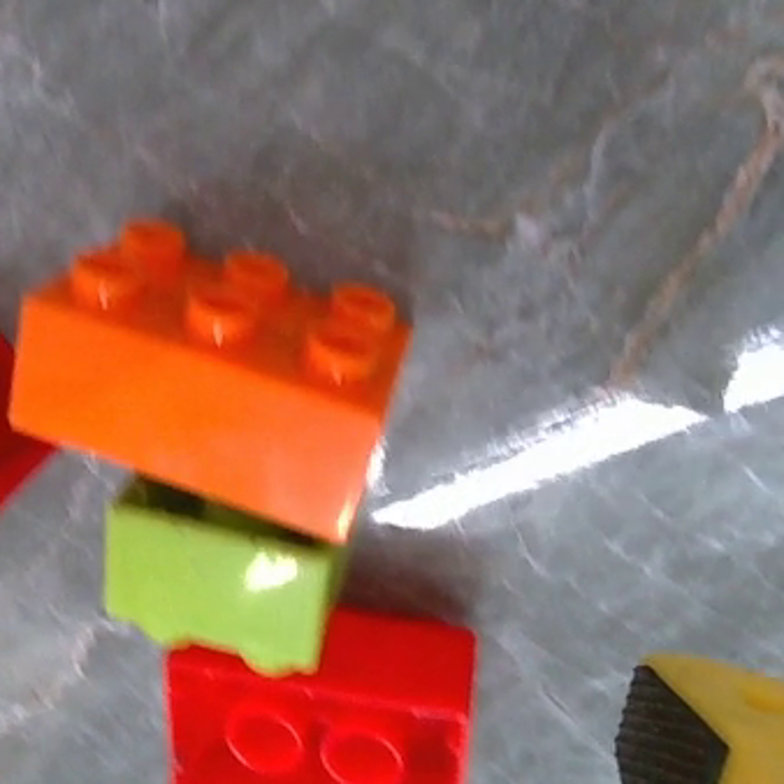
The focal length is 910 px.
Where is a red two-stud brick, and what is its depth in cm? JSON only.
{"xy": [323, 736], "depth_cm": 14.3}
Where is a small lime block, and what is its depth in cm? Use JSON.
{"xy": [219, 583], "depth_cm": 12.3}
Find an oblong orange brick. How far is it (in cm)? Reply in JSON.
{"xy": [209, 374], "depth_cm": 11.0}
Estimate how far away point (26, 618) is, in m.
0.178
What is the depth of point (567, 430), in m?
0.135
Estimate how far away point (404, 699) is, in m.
0.132
